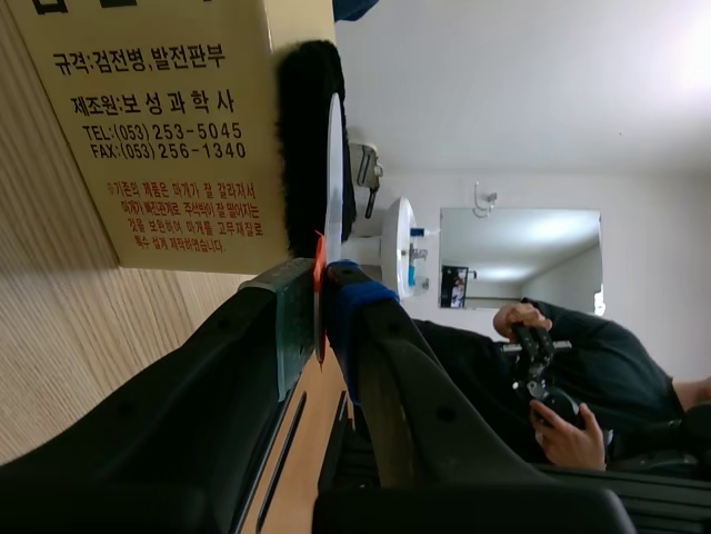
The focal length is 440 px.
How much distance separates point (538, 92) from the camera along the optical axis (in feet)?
5.493

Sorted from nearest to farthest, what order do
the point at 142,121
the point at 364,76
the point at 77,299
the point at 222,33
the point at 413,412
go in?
the point at 413,412
the point at 222,33
the point at 142,121
the point at 77,299
the point at 364,76

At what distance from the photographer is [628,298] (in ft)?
7.223

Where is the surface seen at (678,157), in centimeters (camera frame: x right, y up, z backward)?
(146.7, 49.9, -199.3)

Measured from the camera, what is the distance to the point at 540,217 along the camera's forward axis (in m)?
2.406

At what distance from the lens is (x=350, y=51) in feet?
5.140

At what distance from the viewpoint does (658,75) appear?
1.482 metres

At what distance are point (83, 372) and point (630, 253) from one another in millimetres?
2513

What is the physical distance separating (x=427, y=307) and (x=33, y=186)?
2.395 metres

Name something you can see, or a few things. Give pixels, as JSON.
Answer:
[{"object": "thin white disc", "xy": [332, 166]}, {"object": "controller", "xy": [540, 384]}]

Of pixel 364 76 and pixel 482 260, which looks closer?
pixel 364 76

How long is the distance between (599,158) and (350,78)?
1.282 m

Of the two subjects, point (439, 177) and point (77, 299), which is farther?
point (439, 177)

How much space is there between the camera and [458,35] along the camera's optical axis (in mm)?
1425

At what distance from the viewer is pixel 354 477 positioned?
2.389ft

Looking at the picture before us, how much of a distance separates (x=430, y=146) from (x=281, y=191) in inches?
83.78

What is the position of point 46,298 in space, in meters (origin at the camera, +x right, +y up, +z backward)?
(-0.139, -0.015, -0.189)

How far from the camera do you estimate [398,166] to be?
246.8 centimetres
